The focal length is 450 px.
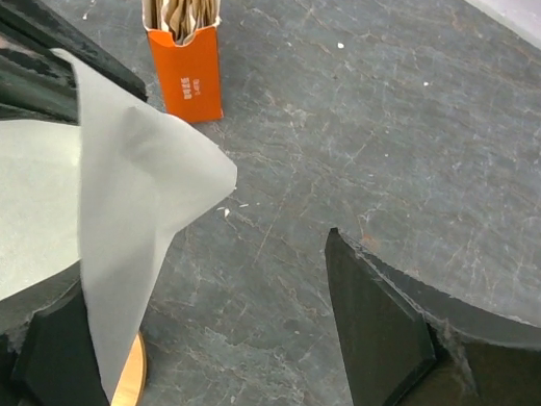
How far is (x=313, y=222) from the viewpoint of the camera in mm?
418

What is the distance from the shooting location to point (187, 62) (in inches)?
13.85

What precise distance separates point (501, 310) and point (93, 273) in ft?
1.27

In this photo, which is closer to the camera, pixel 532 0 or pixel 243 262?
pixel 243 262

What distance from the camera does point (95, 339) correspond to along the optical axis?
0.10m

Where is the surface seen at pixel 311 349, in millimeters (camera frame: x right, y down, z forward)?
(33, 121, 379)

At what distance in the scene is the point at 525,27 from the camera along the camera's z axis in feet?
1.66

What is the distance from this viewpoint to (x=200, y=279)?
0.39 meters

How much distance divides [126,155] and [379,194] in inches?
13.72

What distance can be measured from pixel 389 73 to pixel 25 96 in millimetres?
435

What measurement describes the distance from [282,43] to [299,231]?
8.37 inches

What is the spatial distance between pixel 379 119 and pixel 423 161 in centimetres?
6.1

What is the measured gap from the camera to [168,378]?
36.4 centimetres

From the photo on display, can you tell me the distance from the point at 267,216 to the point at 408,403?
336 millimetres

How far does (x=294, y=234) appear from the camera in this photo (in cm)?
41.3

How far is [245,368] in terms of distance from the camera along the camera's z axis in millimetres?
371

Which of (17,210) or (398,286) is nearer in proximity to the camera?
(398,286)

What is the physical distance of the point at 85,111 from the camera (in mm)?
96

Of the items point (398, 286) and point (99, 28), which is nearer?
point (398, 286)

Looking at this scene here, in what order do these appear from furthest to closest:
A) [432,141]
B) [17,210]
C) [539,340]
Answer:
[432,141] → [17,210] → [539,340]

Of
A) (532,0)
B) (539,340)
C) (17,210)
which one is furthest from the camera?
(532,0)

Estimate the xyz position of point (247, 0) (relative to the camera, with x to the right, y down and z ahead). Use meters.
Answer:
(-0.027, -0.231, 0.505)

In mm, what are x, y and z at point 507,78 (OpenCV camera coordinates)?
(246, -130, 484)
